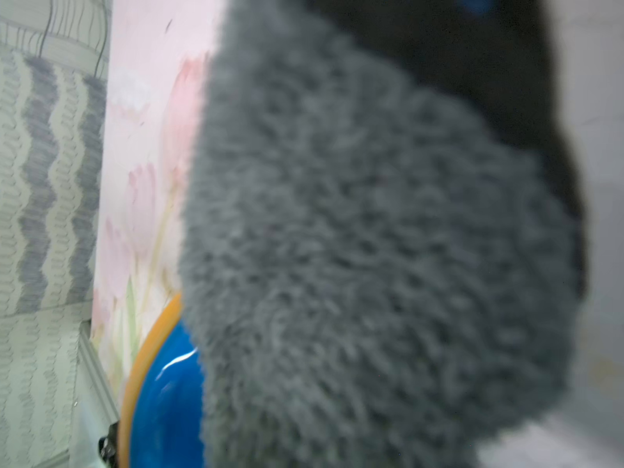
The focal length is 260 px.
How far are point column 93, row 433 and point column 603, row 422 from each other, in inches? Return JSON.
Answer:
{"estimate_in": 24.6}
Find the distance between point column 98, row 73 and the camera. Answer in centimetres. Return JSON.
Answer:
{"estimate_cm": 38.4}
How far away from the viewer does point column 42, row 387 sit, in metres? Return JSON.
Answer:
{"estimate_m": 0.486}
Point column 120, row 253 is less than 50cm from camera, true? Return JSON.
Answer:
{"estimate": true}
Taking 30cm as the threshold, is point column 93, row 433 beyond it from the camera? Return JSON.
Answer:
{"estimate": true}
